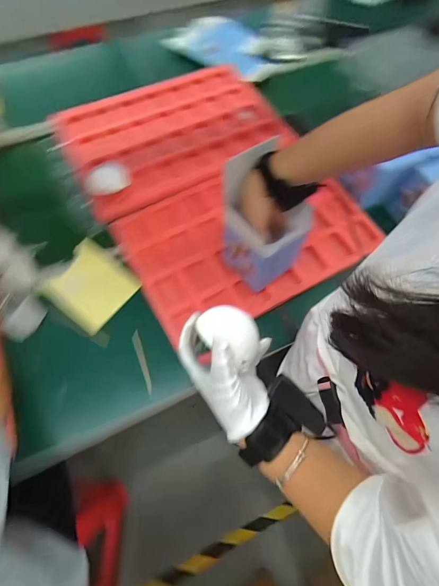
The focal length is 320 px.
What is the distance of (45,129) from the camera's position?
800mm

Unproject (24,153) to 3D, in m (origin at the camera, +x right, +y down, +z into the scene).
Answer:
(-0.490, -0.350, 0.793)

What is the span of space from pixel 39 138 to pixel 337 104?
3.066ft

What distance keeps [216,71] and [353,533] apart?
1024mm

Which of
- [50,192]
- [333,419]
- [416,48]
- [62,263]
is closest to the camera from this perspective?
[333,419]

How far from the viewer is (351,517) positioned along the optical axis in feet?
0.904

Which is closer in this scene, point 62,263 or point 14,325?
point 14,325

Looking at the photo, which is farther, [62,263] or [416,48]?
[416,48]

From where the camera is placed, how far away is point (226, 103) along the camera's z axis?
2.669ft

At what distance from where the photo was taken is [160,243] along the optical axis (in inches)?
25.83

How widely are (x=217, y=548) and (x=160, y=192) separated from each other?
113.8cm

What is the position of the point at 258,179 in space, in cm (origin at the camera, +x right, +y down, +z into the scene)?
(5.7, -16.3, 45.3)

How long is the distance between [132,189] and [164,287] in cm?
22.5

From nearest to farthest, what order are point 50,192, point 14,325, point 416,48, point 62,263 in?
point 14,325, point 62,263, point 50,192, point 416,48

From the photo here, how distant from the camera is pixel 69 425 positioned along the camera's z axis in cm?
85.1

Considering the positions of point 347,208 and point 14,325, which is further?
point 347,208

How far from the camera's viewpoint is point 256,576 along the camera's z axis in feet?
3.356

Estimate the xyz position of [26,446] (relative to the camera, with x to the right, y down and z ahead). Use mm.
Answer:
(-484, 383, 789)

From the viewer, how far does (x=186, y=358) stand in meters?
0.370

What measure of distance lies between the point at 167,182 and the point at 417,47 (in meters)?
1.140

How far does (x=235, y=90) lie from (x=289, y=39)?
1.128 ft

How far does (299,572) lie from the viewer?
1.018m

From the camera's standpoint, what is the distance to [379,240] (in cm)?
67.8
